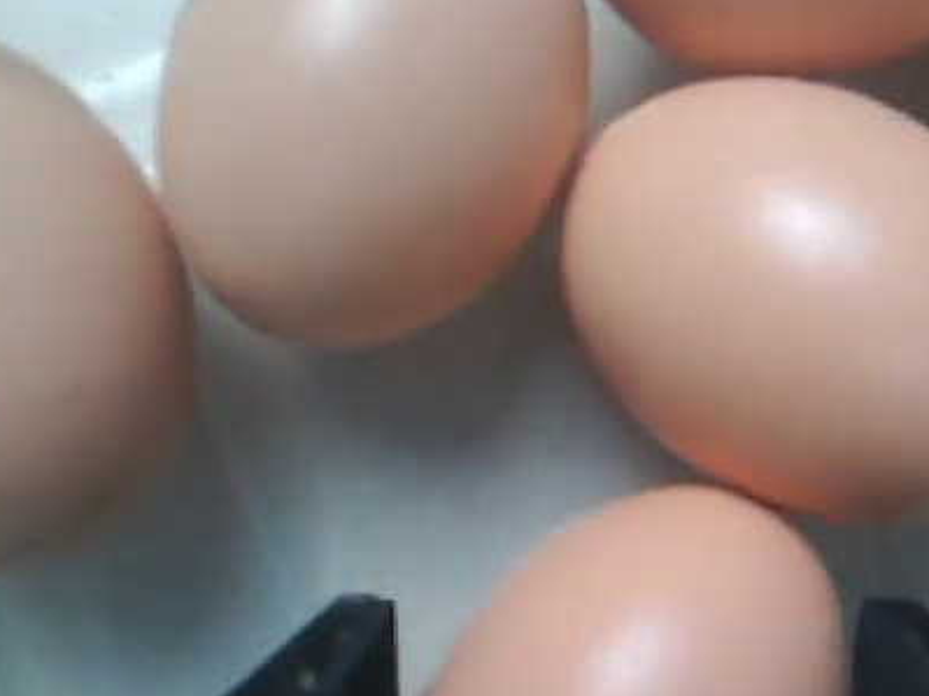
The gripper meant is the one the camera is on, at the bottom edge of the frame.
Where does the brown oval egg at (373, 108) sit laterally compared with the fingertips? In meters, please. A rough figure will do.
Left 0.02 m
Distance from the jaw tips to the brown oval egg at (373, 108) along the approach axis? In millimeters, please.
About 5 mm
